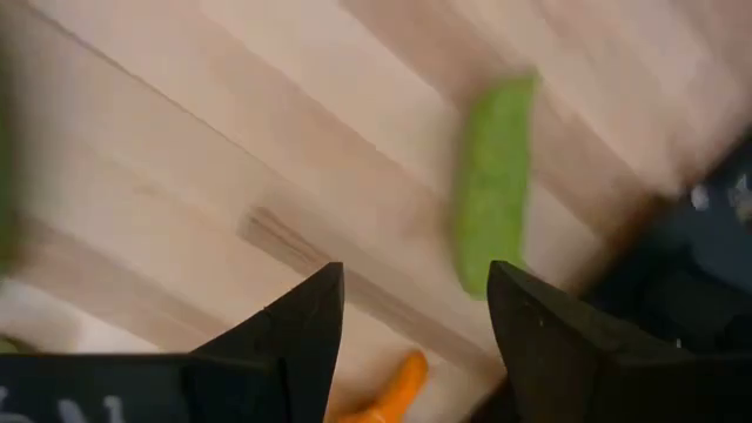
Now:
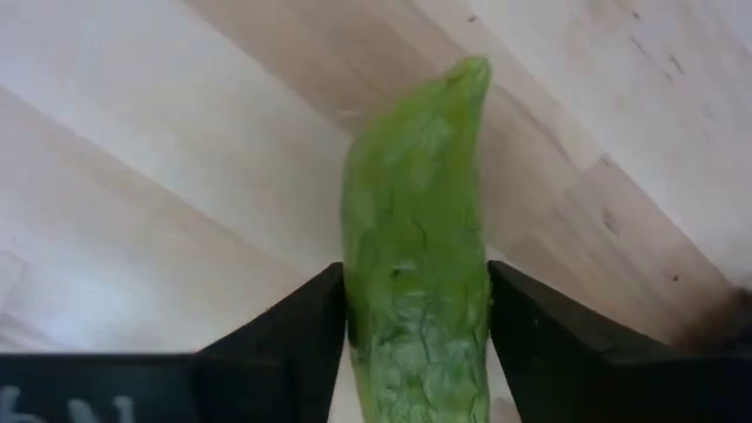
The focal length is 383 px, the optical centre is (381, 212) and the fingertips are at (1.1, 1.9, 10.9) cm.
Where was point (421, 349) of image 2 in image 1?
[495, 194]
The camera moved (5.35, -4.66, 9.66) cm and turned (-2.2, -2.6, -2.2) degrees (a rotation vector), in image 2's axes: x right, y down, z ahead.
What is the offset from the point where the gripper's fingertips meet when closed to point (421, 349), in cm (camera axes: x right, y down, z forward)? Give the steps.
Match in image 1: (495, 194)
Lens distortion: small
Corrected for the turn = (495, 194) rotated by (2.2, 2.6, 2.2) degrees = (515, 184)
Disparity in y = 184 - 349 = -165 px
Pixels from centre = 184 - 212 = -28 px
Depth = (focal length · move down - pixels from centre · move ahead) / disparity = (383 · (-4.66) - (-28) · 9.66) / (-165) = (-1784.78 - (-270.48)) / (-165) = -1514.3 / (-165) = 9.2 cm
Right of the camera = (x - centre x) · depth / focal length = (421 - 381) · 9.2 / 383 = 1.0 cm
Down from the camera = (y - centre y) · depth / focal length = (349 - 212) · 9.2 / 383 = 3.3 cm
From the fingertips = (right, down, depth) - fingertips = (1.0, 3.3, 9.2) - (1.1, 1.9, 10.9) = (-0.1, 1.4, -1.7) cm
Between the fingers? yes
